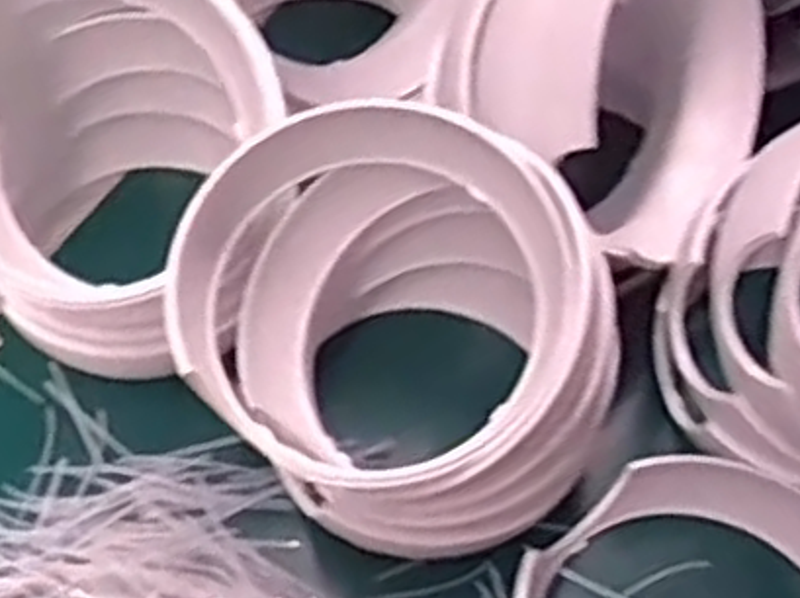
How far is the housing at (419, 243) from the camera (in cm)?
38.4
